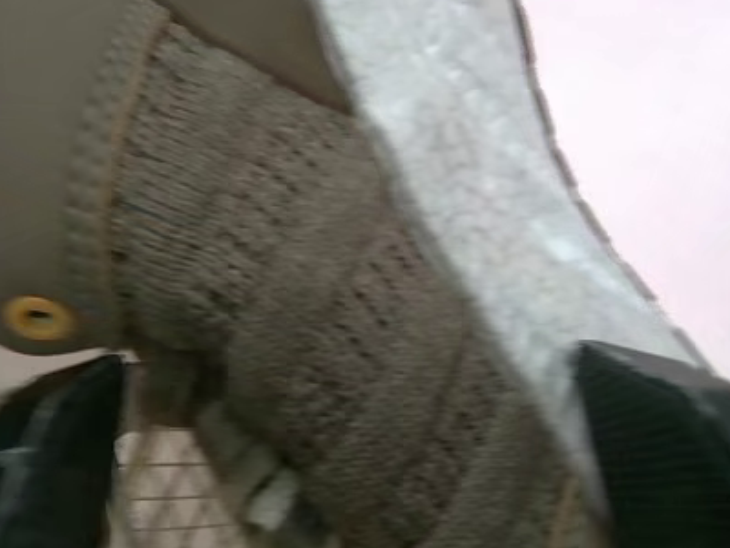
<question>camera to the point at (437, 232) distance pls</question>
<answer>10.5 cm</answer>
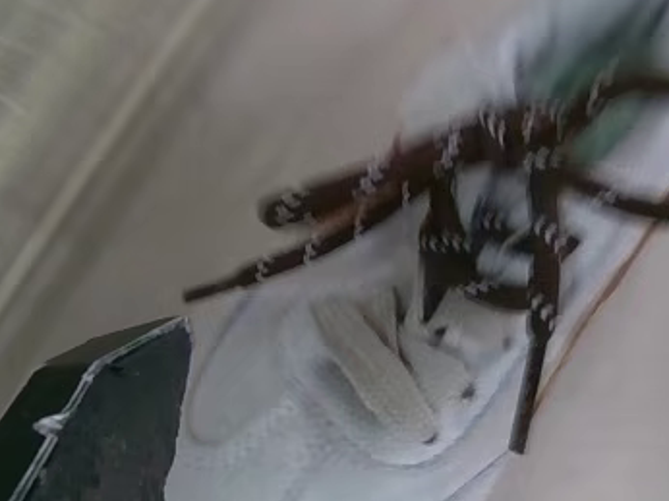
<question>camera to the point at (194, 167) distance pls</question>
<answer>20.9 cm</answer>
